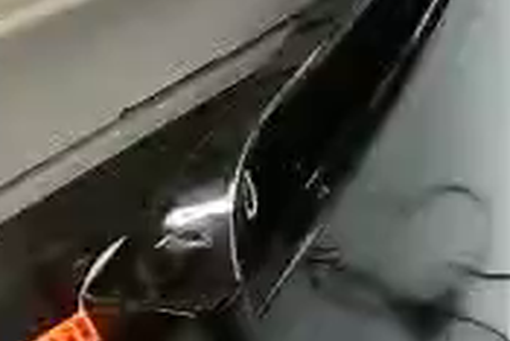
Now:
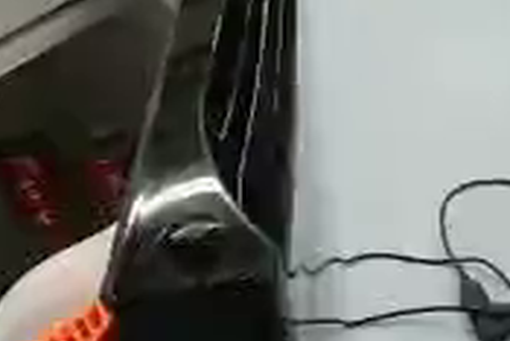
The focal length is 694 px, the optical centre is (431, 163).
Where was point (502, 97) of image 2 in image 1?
out of view
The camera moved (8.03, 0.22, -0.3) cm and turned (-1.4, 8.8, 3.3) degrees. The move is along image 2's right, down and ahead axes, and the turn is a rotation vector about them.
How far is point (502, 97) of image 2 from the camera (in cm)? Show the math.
Match in image 1: out of view, so can't triangulate
Estimated depth ≈ 162.9 cm
